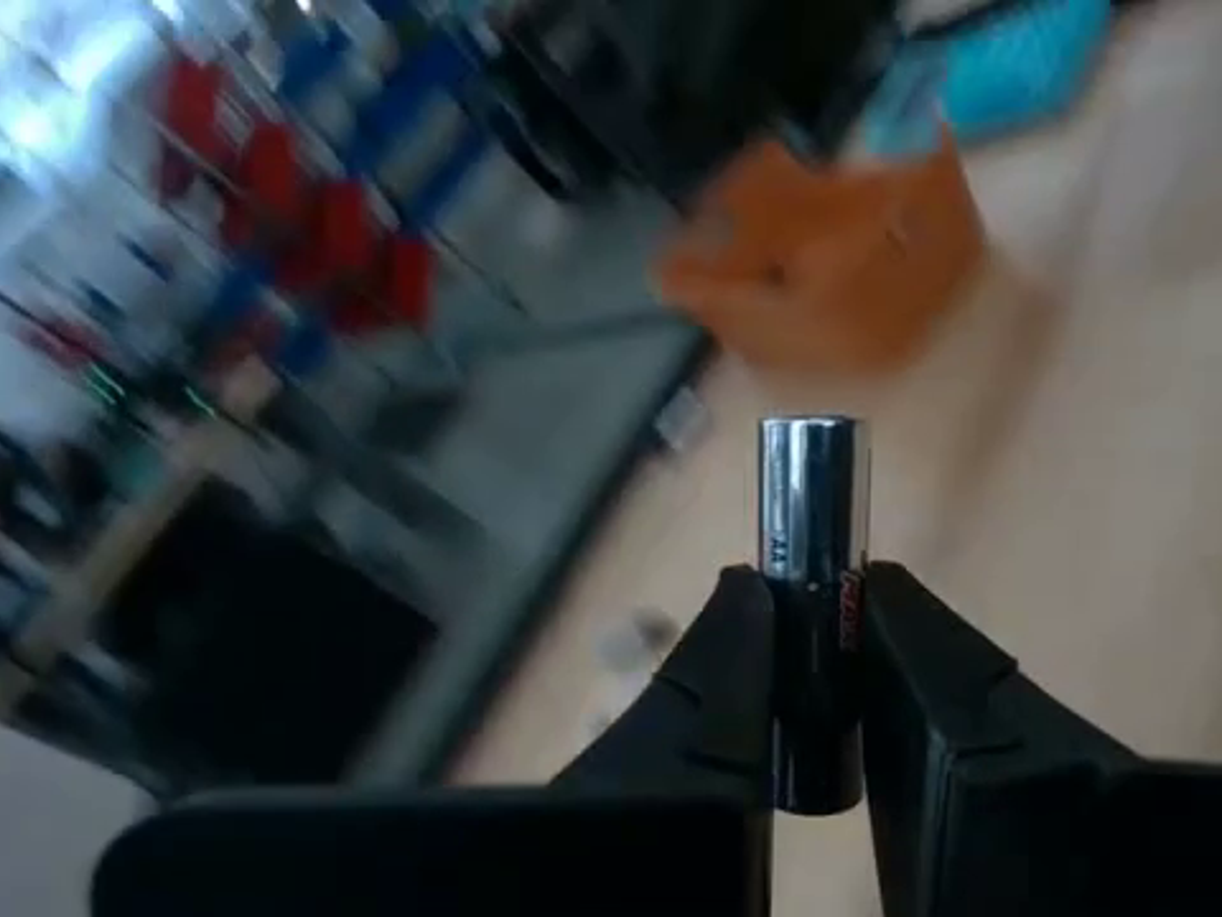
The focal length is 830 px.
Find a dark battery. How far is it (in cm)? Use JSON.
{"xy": [813, 447], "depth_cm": 9.3}
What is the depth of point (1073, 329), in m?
0.395
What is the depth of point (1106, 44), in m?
0.529
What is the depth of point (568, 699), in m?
0.474
